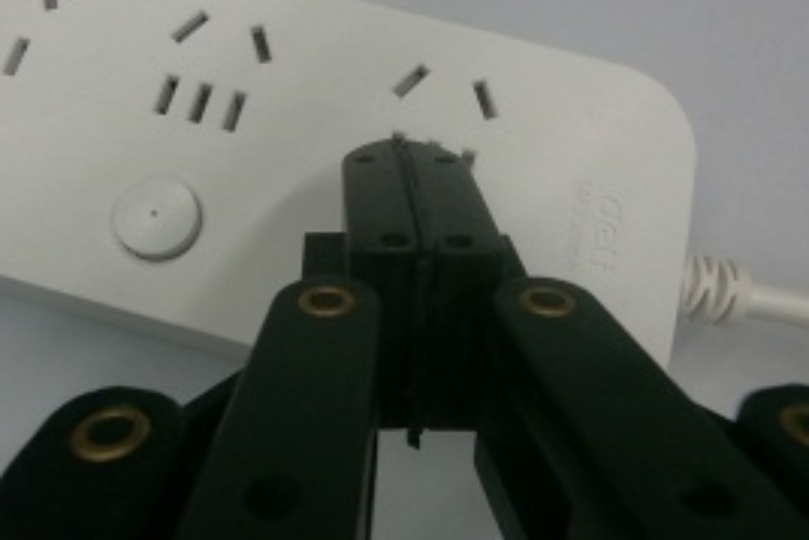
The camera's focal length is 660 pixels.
camera fixed. does the power strip move left or right to get centred horizontally?

right

In the image, does the power strip appear up or down from the round button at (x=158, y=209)?

up

Without touching the camera, which way should the round button be moved sideways so that it's centred horizontally in the frame?

right

